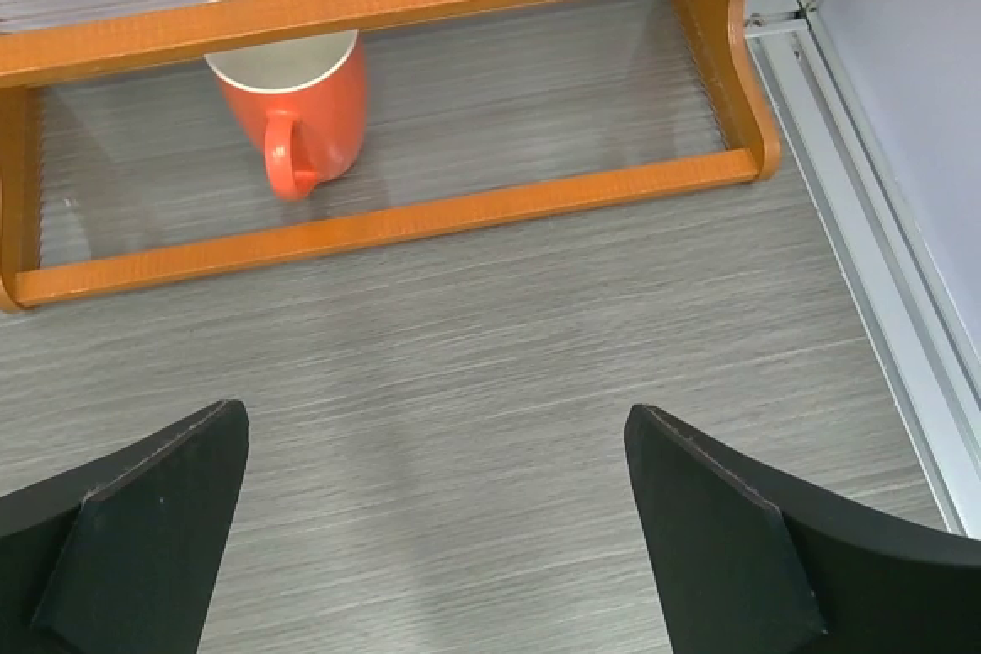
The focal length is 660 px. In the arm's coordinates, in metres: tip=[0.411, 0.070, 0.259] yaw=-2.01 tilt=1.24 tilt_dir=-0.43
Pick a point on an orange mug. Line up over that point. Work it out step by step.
Orange mug: at (294, 91)
Going straight down, the gripper lands at: (454, 523)
Error right in the image ~ -0.074 m
Error up in the image ~ 0.187 m
Image right, in the arm's axes = (cos(yaw), sin(yaw)) = (cos(-2.01), sin(-2.01)) = (-0.425, -0.905)
Image up, in the arm's axes = (-sin(yaw), cos(yaw)) = (0.905, -0.425)
Move = error right * image right + error up * image up = -0.074 * (-0.425, -0.905) + 0.187 * (0.905, -0.425) = (0.201, -0.013) m
Goal = tip + move = (0.411, 0.070) + (0.201, -0.013) = (0.612, 0.057) m
Length of the move = sqrt(0.201**2 + (-0.013)**2) = 0.201 m
Lined up before the move (within 0.02 m)? 0.201 >= 0.02, so no
